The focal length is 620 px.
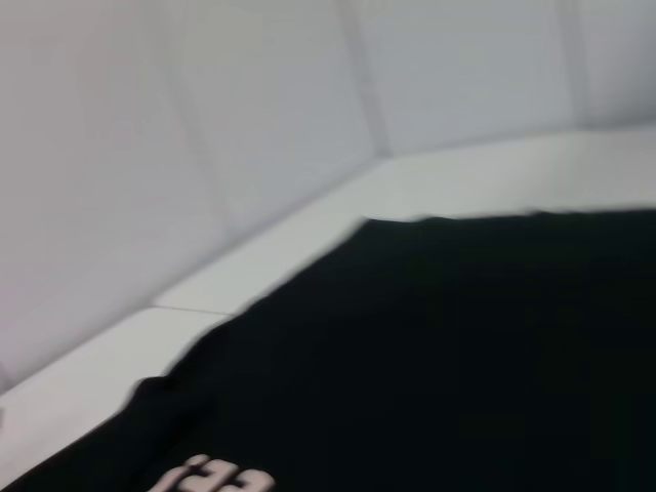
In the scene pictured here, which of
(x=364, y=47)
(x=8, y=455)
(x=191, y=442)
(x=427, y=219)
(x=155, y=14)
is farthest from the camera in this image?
(x=364, y=47)

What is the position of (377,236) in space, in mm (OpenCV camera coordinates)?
(56, -14, 802)

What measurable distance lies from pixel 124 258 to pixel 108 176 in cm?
12.2

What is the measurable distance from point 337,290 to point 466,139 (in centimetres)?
54.4

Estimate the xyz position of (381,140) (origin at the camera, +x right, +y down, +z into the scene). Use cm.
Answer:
(9.5, -21.3, 124.1)

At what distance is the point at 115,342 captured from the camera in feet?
2.628

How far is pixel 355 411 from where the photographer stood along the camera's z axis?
471 millimetres

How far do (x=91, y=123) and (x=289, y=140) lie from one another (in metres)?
0.374

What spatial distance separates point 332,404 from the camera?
491 millimetres

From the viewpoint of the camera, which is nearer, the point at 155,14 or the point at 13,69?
the point at 13,69

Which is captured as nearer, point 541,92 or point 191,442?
point 191,442

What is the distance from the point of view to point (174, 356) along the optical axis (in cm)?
69.6

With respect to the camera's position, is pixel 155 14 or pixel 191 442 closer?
pixel 191 442

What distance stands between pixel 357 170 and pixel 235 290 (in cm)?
46.0

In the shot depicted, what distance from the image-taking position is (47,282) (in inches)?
33.34

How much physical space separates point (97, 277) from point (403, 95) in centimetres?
62.6

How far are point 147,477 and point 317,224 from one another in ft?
1.691

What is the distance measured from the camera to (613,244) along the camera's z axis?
56.2 centimetres

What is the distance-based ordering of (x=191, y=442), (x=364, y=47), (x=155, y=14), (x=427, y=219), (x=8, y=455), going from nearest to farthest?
(x=191, y=442) → (x=8, y=455) → (x=427, y=219) → (x=155, y=14) → (x=364, y=47)

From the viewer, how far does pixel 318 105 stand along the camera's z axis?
47.12 inches

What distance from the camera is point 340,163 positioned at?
1.250m

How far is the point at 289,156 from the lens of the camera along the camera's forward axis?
3.792 ft

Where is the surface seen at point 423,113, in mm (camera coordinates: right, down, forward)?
(165, -248, 1150)
